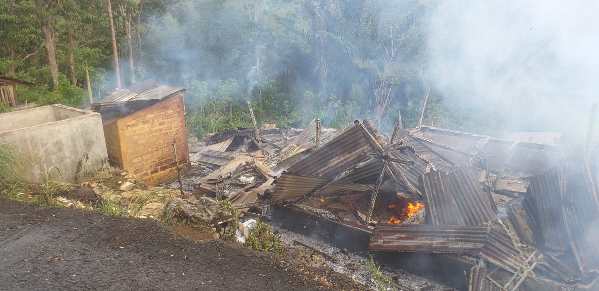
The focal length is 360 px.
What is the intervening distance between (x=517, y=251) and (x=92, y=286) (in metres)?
5.69

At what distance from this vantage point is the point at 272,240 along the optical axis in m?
4.79

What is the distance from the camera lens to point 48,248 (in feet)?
12.0

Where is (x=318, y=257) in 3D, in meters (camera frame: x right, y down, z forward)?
(0.35, 2.02, 6.44)

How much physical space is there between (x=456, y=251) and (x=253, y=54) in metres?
18.3

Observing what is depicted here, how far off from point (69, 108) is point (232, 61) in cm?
1450

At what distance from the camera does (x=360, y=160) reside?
22.4 ft

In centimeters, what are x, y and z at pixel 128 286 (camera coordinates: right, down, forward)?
(-153, 126, 319)

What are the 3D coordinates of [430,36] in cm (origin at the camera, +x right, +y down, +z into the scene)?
(631, -525, 1720)

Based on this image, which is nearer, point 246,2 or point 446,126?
point 446,126

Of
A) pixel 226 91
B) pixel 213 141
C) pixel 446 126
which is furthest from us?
pixel 226 91

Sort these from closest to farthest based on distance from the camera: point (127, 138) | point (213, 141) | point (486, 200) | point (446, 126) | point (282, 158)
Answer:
point (486, 200) → point (127, 138) → point (282, 158) → point (213, 141) → point (446, 126)

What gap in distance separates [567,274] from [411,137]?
16.7ft

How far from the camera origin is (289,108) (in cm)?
2136

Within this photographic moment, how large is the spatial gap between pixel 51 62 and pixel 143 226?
1739 cm

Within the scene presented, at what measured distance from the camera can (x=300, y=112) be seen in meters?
20.7

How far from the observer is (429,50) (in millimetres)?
17266

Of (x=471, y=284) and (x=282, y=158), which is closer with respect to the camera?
(x=471, y=284)

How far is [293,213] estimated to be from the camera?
7352 millimetres

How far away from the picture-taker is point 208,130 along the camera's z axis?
683 inches

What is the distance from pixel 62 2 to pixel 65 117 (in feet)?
43.0

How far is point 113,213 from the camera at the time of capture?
4617mm

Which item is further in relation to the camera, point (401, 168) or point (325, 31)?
point (325, 31)
